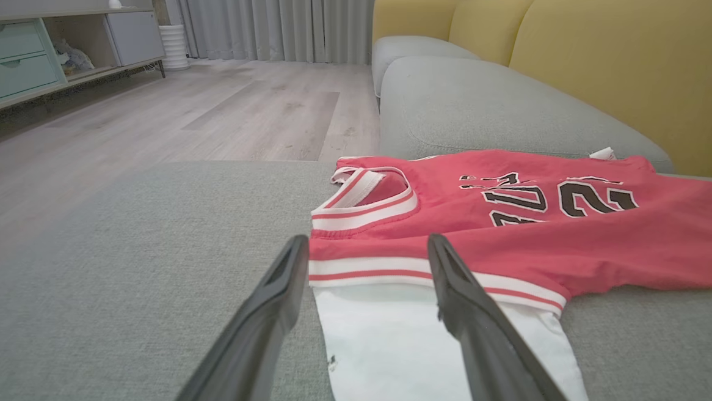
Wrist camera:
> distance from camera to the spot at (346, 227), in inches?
9.0 in
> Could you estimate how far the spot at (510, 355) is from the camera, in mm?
59 mm
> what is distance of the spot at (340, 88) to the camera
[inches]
91.8 in
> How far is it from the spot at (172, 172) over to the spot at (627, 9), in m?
1.141 m
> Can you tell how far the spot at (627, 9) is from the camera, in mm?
769 mm
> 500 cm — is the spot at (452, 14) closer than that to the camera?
Yep
